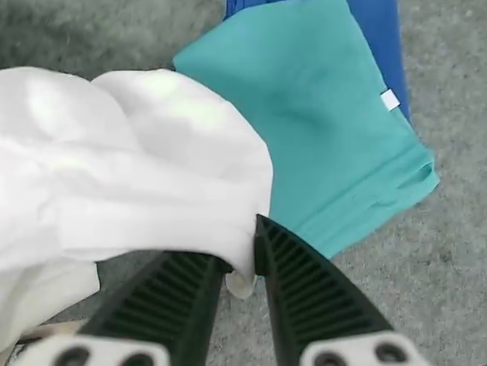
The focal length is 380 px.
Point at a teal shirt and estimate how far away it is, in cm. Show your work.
Pixel: (327, 126)
Opposite edges: (244, 9), (381, 224)
Size in pixels = √((381 − 244)² + (224 − 9)²) = 255 px
True size ≈ 17.1 cm
Distance = focal length × true size ÷ size in pixels = 380 × 17.1 ÷ 255 = 25.5 cm
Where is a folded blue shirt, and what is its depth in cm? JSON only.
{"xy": [371, 6], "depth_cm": 30.3}
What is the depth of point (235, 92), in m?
0.251
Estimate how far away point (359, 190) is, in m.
0.264
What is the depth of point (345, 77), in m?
0.268
